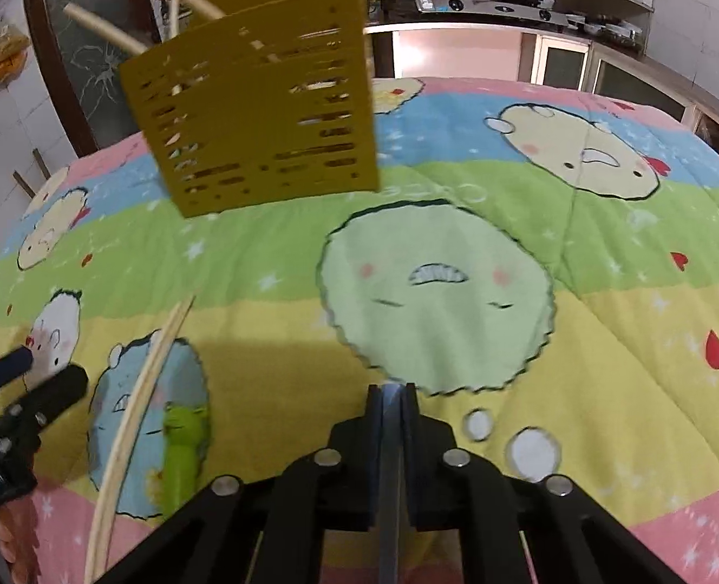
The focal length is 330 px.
Operator: Taking depth into account, what's the distance between the thin flat grey metal utensil at column 389, row 518 and the striped cartoon blanket at column 605, row 329, in cm?
Robot: 12.4
Operator: Between the striped cartoon blanket at column 605, row 329 and the point at column 450, row 466, which is further from where the shot was taken?
Robot: striped cartoon blanket at column 605, row 329
Operator: Given the yellow slotted utensil holder at column 259, row 112 and the thin flat grey metal utensil at column 389, row 518, return the one farther from the camera.
Robot: yellow slotted utensil holder
